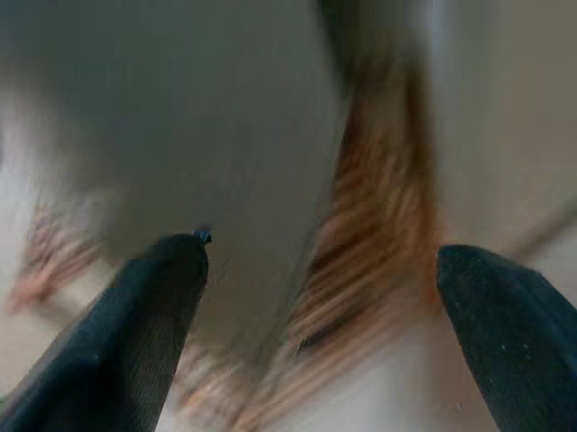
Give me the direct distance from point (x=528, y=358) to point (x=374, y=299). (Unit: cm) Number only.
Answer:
80.5
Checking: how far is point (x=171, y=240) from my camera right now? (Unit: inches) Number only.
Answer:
3.5
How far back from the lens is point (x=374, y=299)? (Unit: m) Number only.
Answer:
0.840
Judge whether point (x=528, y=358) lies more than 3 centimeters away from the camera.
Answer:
Yes
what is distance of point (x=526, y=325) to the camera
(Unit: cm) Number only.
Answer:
6.6
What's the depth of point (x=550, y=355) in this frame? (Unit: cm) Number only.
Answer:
6.2
